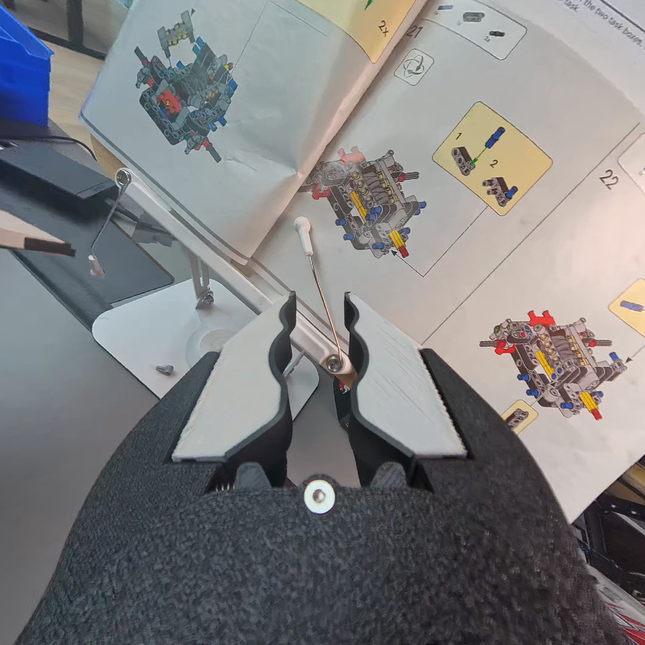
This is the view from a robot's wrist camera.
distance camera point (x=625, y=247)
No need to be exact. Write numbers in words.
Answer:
Fifteen centimetres
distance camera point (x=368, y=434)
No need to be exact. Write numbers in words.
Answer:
Seven centimetres
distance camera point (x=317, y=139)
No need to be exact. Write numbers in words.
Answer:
Sixteen centimetres
